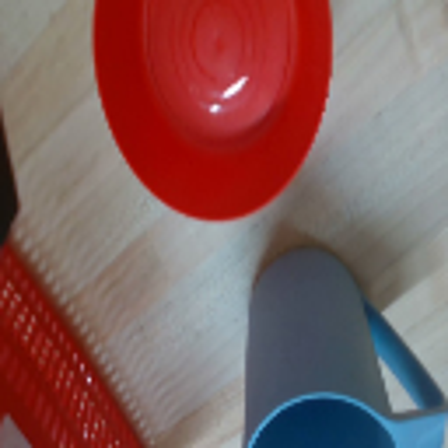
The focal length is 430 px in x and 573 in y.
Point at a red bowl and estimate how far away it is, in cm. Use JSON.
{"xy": [215, 106], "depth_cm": 25.2}
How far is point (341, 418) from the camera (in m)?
0.251
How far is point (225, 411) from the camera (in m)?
0.322
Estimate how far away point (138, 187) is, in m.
0.270
